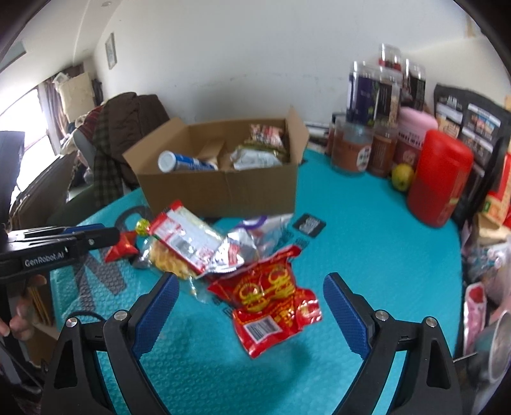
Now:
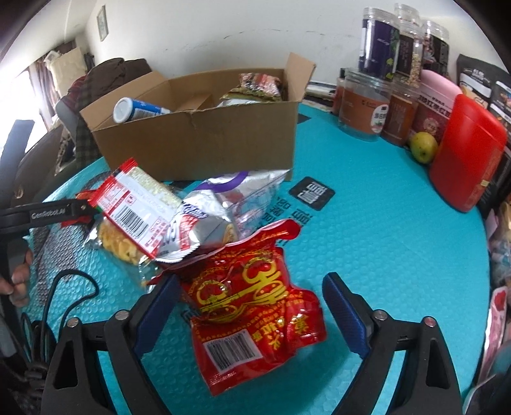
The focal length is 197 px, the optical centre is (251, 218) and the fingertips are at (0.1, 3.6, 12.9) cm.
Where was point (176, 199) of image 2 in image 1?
[216, 233]
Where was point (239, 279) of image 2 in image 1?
[265, 282]
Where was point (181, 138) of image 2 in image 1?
[216, 188]
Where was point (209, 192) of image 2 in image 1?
[243, 230]
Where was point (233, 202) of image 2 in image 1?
[257, 236]
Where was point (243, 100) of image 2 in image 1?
[255, 152]
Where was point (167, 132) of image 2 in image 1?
[205, 183]
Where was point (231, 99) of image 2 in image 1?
[245, 150]
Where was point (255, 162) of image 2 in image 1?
[269, 205]
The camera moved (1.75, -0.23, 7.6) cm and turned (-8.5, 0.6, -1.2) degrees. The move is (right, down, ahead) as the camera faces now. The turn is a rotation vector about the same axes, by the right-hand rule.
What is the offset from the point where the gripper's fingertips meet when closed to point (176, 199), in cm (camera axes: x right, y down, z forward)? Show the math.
In image 1: (216, 233)
Lens distortion: too large to triangulate
Depth by eye ≈ 15.0 cm
Right of the camera ≈ -6.1 cm
Down from the camera ≈ -1.5 cm
Offset = (right, down, depth) − fingertips = (-6.1, -1.5, 15.0) − (0.1, 3.6, 12.9) = (-6.2, -5.1, 2.1) cm
Between the fingers? no
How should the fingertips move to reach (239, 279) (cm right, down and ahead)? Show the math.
In image 1: (265, 282)
Lens distortion: small
Corrected for the turn = (265, 282) rotated by (8.5, -0.6, 1.2) degrees = (261, 251)
Parallax in y = 251 − 279 = -28 px
Pixels from centre = 251 − 218 = 33 px
Depth = (focal length × move down − pixels from centre × move ahead) ÷ parallax = (197 × (-0.23) − 33 × 7.6) ÷ (-28) = (-45.31 − 250.8) ÷ (-28) = -296.11 ÷ (-28) = 10.6 cm
Right of the camera = (x − centre x) × depth ÷ focal length = (239 − 251) × 10.6 ÷ 197 = -0.6 cm
Down from the camera = (y − centre y) × depth ÷ focal length = (279 − 218) × 10.6 ÷ 197 = 3.3 cm
Offset = (right, down, depth) − fingertips = (-0.6, 3.3, 10.6) − (0.1, 3.6, 12.9) = (-0.7, -0.3, -2.3) cm
Between the fingers? yes
